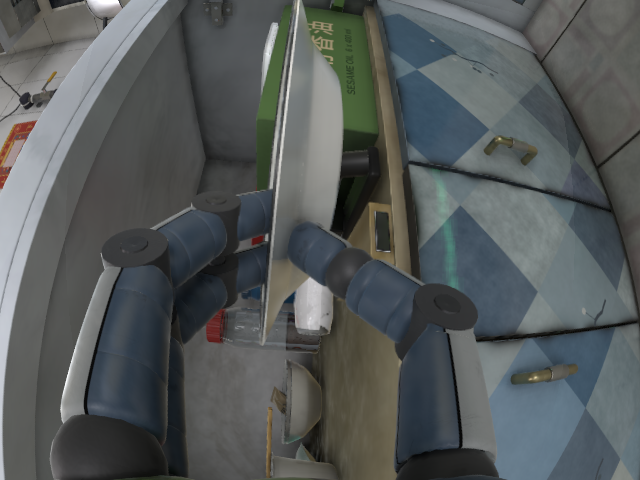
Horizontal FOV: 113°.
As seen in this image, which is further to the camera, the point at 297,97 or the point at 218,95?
the point at 218,95

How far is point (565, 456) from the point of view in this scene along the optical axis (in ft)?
0.645

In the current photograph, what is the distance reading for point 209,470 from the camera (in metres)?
0.579

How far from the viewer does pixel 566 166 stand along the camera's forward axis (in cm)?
34.9

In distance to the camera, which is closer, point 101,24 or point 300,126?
point 300,126

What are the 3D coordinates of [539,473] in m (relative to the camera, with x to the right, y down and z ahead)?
(0.197, 0.209, 0.189)

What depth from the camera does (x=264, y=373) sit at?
69.6cm

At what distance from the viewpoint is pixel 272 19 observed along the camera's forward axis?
500 mm

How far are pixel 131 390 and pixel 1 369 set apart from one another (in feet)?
0.892

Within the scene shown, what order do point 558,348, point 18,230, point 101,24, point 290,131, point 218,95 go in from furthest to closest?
point 101,24 → point 218,95 → point 558,348 → point 18,230 → point 290,131

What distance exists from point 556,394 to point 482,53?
1.637ft

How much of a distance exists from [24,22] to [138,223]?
1.242 m

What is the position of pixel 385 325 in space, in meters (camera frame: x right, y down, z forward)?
(0.019, 0.025, 0.091)

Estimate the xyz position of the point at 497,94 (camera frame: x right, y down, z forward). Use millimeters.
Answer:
(251, -206, 380)

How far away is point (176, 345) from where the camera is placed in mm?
79

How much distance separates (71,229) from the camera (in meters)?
0.291

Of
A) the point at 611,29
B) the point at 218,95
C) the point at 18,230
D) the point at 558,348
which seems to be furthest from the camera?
the point at 218,95

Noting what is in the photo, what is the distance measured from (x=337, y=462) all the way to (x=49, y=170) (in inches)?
19.58

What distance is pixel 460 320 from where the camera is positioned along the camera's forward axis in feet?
0.262

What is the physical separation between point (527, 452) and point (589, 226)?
0.286 m

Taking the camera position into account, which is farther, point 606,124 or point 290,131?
point 606,124

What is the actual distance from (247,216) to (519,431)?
27.7cm

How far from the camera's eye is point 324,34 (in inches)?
16.76
